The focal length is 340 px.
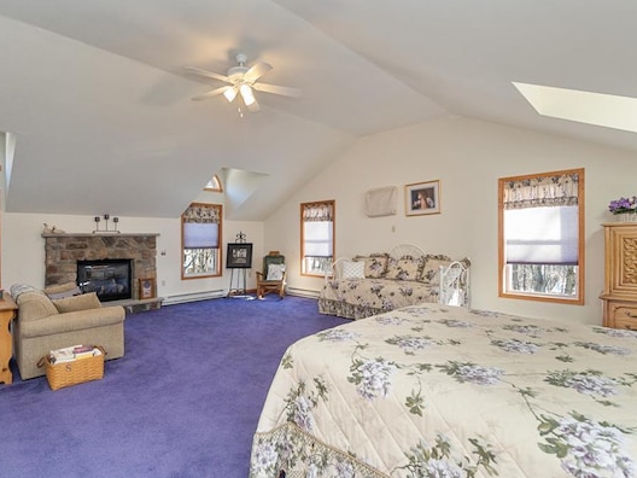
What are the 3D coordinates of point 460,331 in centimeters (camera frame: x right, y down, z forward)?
(76, 50, 192)

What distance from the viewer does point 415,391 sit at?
1.26 meters

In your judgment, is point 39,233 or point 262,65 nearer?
point 262,65

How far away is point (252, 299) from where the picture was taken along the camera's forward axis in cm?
695

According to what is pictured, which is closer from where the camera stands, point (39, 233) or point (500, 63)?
point (500, 63)

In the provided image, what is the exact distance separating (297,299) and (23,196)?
4.81 meters

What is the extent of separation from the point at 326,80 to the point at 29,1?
2642 mm

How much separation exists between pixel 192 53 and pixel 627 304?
189 inches

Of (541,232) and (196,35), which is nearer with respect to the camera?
(196,35)

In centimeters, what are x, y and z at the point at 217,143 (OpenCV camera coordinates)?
(-154, -145, 517)

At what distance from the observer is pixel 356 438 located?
138 cm

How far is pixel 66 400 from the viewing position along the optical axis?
2575 mm

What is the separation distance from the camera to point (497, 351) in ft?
5.21

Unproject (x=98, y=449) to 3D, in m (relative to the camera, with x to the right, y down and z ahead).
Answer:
(-1.34, 1.28, 1.98)

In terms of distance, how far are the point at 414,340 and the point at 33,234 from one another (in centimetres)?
581

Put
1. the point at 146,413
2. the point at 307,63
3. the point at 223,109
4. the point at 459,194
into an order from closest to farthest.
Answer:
the point at 146,413, the point at 307,63, the point at 223,109, the point at 459,194

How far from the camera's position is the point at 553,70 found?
2.47 m

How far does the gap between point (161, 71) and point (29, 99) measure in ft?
4.48

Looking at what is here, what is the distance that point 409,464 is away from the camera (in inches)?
48.0

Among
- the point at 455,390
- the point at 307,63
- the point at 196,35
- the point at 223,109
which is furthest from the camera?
the point at 223,109

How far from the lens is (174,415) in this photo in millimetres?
2400

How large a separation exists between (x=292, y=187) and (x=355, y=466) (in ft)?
20.7

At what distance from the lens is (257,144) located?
5.53 meters
